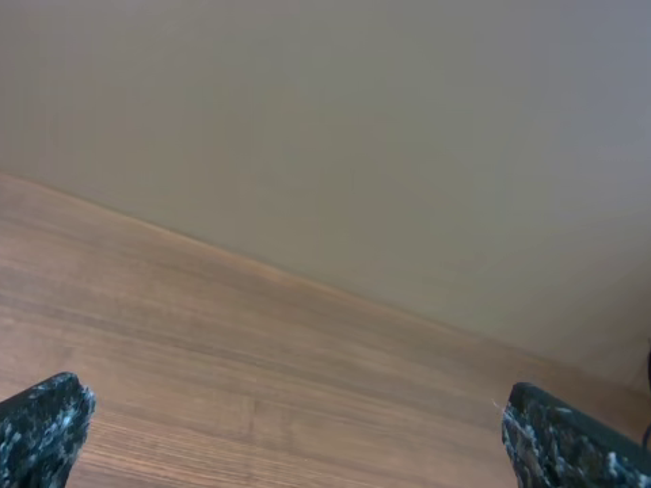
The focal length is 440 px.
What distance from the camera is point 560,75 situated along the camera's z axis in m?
0.60

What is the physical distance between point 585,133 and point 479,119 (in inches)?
6.26

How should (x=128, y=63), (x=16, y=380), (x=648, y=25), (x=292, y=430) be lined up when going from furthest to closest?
(x=648, y=25)
(x=128, y=63)
(x=292, y=430)
(x=16, y=380)

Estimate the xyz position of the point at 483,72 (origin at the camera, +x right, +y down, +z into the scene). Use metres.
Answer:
(0.206, -0.225, 0.585)

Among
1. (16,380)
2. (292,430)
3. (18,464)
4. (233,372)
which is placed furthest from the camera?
(233,372)

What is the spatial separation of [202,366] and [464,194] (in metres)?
0.44

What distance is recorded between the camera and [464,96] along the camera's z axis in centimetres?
59.5

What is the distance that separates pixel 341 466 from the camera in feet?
1.24

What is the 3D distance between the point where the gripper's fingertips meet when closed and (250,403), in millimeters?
326

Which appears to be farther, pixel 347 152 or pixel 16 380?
pixel 347 152

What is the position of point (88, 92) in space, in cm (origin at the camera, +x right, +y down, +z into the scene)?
(-29.8, -19.0, 53.4)

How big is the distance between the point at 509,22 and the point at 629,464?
24.25 inches

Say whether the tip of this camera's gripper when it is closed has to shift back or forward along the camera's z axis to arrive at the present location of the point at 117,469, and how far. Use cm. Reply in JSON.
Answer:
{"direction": "forward", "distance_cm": 19.1}

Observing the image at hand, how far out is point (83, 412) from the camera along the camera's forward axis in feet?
0.30

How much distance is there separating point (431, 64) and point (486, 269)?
1.074 feet

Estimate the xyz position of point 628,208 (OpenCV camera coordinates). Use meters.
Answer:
(0.464, -0.055, 0.696)

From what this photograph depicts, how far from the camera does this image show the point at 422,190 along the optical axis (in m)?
0.64

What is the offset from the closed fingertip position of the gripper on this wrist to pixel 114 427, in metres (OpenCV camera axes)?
(-0.148, 0.101, 0.216)

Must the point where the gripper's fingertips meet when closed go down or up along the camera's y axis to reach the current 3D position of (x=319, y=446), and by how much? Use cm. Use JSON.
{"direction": "down", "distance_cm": 14.5}

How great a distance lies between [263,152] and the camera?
1.944 feet

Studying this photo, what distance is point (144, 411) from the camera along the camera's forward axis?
1.102ft

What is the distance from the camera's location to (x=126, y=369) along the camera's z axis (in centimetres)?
36.4

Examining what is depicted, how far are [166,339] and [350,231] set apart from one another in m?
0.33

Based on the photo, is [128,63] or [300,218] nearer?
[128,63]

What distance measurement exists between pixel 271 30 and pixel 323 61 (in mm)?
73

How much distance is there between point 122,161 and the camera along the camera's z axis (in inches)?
22.57

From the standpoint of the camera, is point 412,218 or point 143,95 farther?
point 412,218
